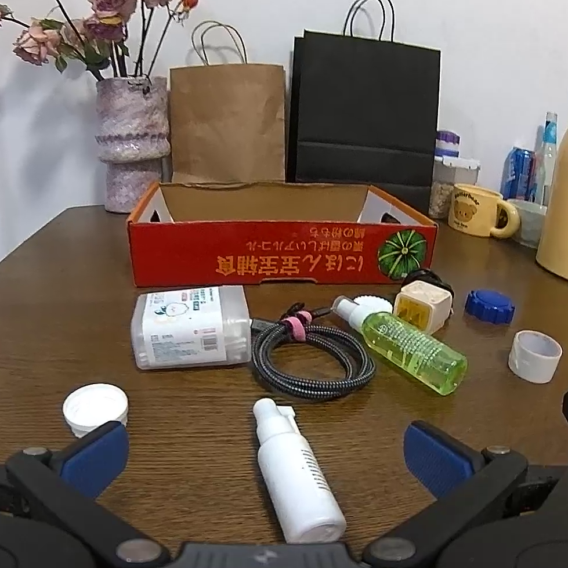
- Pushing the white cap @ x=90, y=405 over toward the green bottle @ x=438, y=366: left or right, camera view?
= right
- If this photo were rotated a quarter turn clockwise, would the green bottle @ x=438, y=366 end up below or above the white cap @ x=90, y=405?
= below
